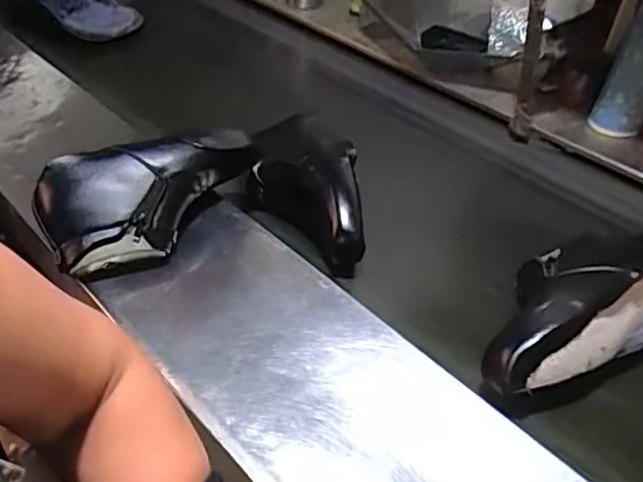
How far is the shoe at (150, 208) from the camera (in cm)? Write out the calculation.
Opposite edges: (32, 210), (256, 156)
Real size parallel to the image plane ≈ 27.5 cm
Size in the image = √((256 − 32)² + (210 − 156)²) = 230 px
Focal length ≈ 590 px
Depth = focal length × real size / size in the image = 590 × 27.5 / 230 = 70.5 cm
